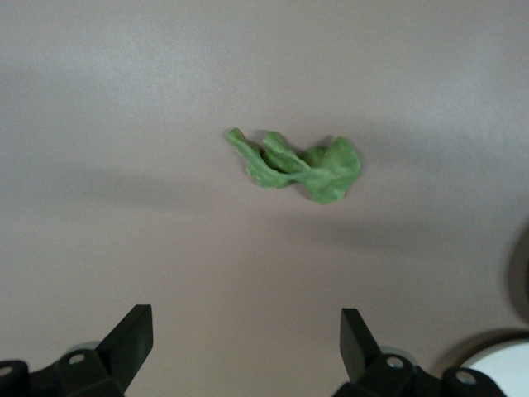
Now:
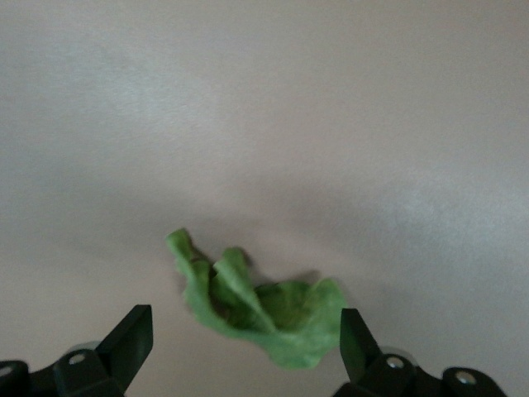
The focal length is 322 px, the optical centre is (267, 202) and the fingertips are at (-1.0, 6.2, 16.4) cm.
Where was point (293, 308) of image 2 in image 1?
[319, 157]
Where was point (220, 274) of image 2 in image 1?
[267, 146]
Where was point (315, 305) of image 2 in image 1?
[332, 151]
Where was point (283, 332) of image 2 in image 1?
[314, 168]
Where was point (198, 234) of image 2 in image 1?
[247, 129]
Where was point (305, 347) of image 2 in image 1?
[331, 176]
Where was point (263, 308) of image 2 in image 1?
[299, 157]
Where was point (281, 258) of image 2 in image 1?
[305, 133]
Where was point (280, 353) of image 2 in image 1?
[315, 185]
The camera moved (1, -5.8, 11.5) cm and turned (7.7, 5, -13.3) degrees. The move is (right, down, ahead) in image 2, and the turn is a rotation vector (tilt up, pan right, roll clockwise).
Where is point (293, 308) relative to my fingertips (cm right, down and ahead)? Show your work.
Match in image 1: (319, 157)
Lens distortion: small
With the camera's turn undone = (319, 157) rotated by (-7.7, -5, 13.3) degrees = (294, 210)
Parallax in y = 210 - 308 = -98 px
Pixels from centre = 210 - 202 = 8 px
Depth = (focal length * move down - pixels from centre * move ahead) / parallax = (322 * (-5.8) - 8 * 11.5) / (-98) = (-1867.6 - 92) / (-98) = -1959.6 / (-98) = 20.0 cm
Right of the camera = (x - centre x) * depth / focal length = (293 - 267) * 20.0 / 322 = 1.6 cm
Down from the camera = (y - centre y) * depth / focal length = (308 - 202) * 20.0 / 322 = 6.6 cm
From the fingertips = (right, down, depth) - fingertips = (1.6, 6.6, 20.0) - (-1.0, 6.2, 16.4) = (2.6, 0.4, 3.6) cm
If I closed now, would that point be between the fingertips? no
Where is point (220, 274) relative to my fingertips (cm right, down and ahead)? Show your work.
Match in image 1: (267, 146)
Lens distortion: small
With the camera's turn undone = (267, 146) rotated by (-7.7, -5, 13.3) degrees = (247, 188)
Parallax in y = 188 - 274 = -86 px
Pixels from centre = 188 - 202 = -14 px
Depth = (focal length * move down - pixels from centre * move ahead) / parallax = (322 * (-5.8) - (-14) * 11.5) / (-86) = (-1867.6 - (-161)) / (-86) = -1706.6 / (-86) = 19.8 cm
Right of the camera = (x - centre x) * depth / focal length = (220 - 267) * 19.8 / 322 = -2.9 cm
Down from the camera = (y - centre y) * depth / focal length = (274 - 202) * 19.8 / 322 = 4.4 cm
From the fingertips = (right, down, depth) - fingertips = (-2.9, 4.4, 19.8) - (-1.0, 6.2, 16.4) = (-1.9, -1.8, 3.4) cm
If I closed now, would that point be between the fingertips? no
